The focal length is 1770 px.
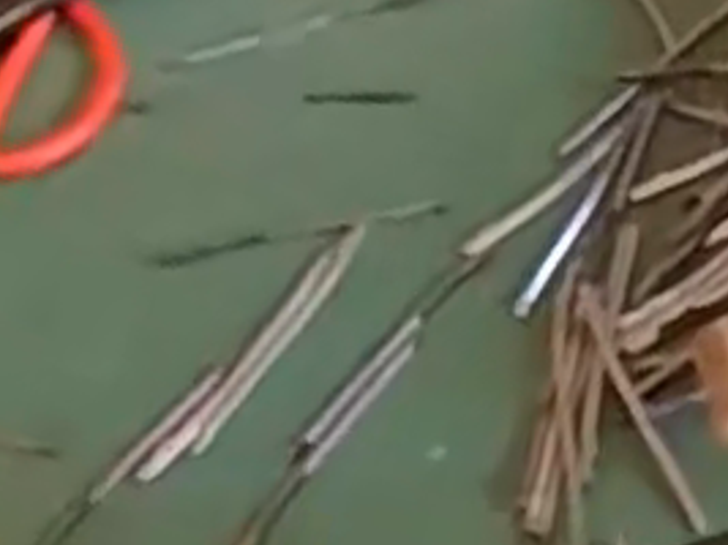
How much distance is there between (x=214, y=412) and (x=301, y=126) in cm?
12.9

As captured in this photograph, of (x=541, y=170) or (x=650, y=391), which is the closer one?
(x=650, y=391)

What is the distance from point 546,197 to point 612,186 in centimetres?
2.4

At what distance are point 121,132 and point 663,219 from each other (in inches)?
8.21

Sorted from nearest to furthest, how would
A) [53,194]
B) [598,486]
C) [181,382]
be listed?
1. [598,486]
2. [181,382]
3. [53,194]

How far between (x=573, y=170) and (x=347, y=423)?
12.8 cm

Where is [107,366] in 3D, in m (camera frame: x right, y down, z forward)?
(-0.083, 0.031, 0.605)

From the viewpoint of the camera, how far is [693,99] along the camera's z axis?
641 millimetres

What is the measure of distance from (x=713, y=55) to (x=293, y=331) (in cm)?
19.2

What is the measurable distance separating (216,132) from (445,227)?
100 millimetres

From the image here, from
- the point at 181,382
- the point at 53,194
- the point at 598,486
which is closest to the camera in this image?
the point at 598,486

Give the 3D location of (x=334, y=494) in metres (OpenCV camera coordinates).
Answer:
(-0.009, 0.068, 0.557)

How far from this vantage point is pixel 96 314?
0.623m

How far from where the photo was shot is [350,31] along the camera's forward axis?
0.693 meters

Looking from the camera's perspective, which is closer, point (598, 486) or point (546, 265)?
point (598, 486)

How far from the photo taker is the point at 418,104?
662mm

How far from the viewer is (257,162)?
25.94 inches

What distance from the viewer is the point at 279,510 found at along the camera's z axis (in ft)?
1.829

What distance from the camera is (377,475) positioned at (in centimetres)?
55.7

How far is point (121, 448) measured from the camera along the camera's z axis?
0.579 m

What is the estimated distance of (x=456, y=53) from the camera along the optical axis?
67.7cm

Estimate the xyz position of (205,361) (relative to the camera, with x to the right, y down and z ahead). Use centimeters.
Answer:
(-5.1, 2.9, 60.1)

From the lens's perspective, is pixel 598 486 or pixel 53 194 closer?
pixel 598 486
